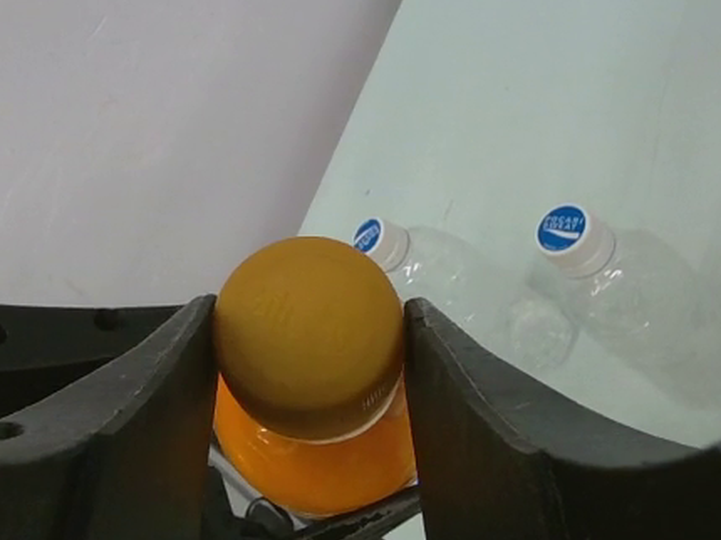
If you covered the half of the photo that does show the cap seen at 574,237, which half would stay visible, right or left?
Left.
Scanning this image right to left, as in Arabic, would you reach the bottle seen at 518,324 after or before the centre?
Before.
With view-space z negative in front of the camera, would the bottle seen at 518,324 or the cap seen at 574,237 have a z of greater magnitude? Answer the cap seen at 574,237 or the bottle seen at 518,324.
The bottle.
